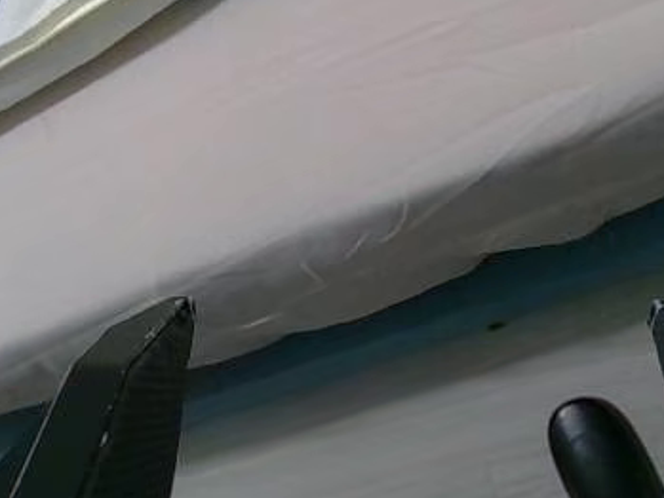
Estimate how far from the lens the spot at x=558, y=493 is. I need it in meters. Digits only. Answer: 0.657
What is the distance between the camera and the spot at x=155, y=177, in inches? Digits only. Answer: 15.1
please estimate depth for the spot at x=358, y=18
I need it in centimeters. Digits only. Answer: 34.2
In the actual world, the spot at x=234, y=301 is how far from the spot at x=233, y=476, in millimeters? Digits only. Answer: 448
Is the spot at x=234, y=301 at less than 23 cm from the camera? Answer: no
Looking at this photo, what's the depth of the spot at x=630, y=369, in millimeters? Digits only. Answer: 636
